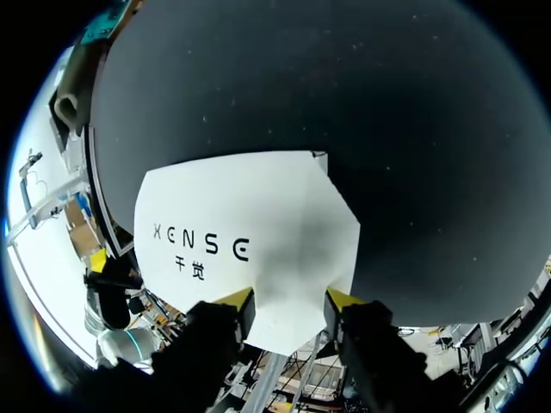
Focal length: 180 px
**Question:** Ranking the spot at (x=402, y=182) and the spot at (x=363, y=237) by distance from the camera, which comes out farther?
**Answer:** spot at (x=363, y=237)

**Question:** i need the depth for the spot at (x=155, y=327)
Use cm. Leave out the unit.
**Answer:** 182.2

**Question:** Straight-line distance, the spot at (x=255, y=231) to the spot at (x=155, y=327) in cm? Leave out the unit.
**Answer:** 307.9

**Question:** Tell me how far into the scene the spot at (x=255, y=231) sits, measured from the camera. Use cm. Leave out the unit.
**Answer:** 11.1

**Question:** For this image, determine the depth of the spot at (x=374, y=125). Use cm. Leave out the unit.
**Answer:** 10.6

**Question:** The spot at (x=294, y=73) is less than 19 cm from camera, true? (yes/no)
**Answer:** Yes.

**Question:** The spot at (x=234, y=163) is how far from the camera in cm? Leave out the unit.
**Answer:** 12.1

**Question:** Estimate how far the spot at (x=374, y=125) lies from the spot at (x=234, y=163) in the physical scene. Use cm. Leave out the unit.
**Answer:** 10.6

